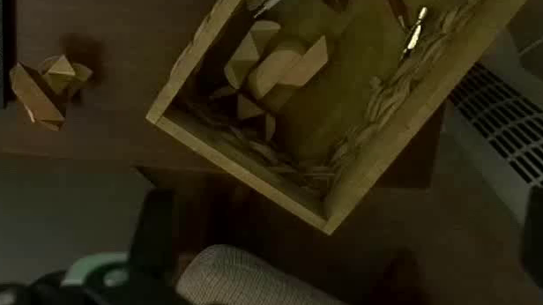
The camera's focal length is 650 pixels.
### Which has the lower depth value, the tower at pixel [510, 99] or pixel [372, 53]?
pixel [372, 53]

### Which has the lower depth value, pixel [9, 180] or pixel [420, 194]?
pixel [9, 180]

### Which has the lower depth value, pixel [273, 217] or pixel [119, 152]?
pixel [119, 152]

### Which has the lower depth value, pixel [252, 279] or pixel [384, 87]?
pixel [384, 87]

